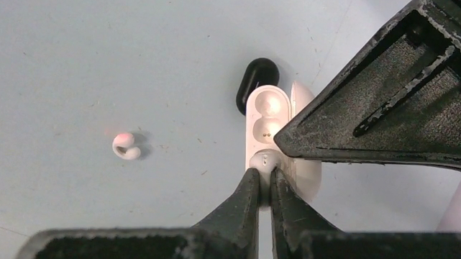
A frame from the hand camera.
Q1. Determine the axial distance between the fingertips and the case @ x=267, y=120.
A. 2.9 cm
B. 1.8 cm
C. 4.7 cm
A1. A

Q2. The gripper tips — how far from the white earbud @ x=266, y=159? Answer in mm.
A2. 11 mm

